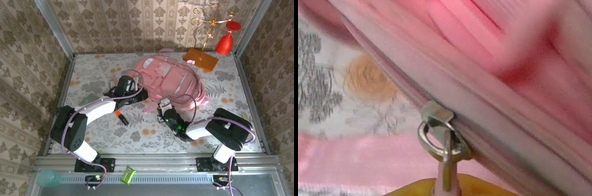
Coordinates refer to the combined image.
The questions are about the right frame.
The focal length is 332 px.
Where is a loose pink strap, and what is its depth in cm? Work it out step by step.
Pixel: (335, 164)
Edges: (354, 191), (354, 137)
Apparent size = 191 - 137 = 54 px
True size ≈ 2.8 cm
Distance = focal length × true size / apparent size = 332 × 2.8 / 54 = 17.2 cm
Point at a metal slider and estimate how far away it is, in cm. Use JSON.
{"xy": [438, 131], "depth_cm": 7.1}
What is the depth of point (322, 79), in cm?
20.1
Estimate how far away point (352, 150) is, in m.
0.170
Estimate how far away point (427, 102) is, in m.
0.070
